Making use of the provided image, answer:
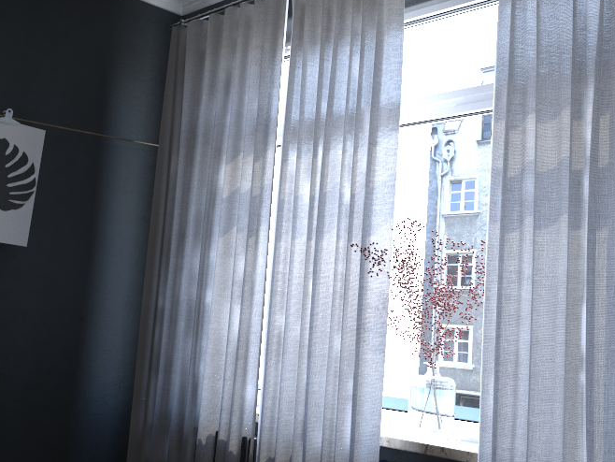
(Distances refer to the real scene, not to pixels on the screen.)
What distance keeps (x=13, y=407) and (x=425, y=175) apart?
2.22m

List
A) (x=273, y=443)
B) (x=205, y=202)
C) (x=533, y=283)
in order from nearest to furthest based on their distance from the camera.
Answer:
1. (x=533, y=283)
2. (x=273, y=443)
3. (x=205, y=202)

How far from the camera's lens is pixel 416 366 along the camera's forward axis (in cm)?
346

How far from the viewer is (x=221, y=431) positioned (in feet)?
12.1

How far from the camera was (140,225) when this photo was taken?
14.7 ft

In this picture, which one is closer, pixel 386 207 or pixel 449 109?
pixel 386 207

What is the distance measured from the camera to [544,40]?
2.72 meters

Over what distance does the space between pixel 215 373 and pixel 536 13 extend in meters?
2.10

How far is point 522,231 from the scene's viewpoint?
8.93 ft

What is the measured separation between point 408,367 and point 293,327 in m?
0.52

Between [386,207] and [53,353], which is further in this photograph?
[53,353]

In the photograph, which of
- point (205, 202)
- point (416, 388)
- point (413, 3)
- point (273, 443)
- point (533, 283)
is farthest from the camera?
point (205, 202)

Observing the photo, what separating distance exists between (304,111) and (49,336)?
1.72 meters

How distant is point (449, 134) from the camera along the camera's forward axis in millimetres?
3497

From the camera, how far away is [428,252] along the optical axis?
3493 mm

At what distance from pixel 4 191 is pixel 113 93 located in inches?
33.9

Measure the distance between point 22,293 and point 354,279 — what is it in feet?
5.77

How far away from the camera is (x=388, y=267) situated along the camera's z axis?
3.16 metres

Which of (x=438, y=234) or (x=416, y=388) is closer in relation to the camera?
(x=416, y=388)

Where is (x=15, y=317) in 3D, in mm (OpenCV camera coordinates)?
(-1394, 412, 3990)

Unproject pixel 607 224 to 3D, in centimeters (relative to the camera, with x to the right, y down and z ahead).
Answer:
(90, -2, 248)

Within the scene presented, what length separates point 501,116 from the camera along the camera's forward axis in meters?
2.85

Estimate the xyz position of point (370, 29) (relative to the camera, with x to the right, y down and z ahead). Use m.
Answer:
(0.26, -0.82, 3.35)
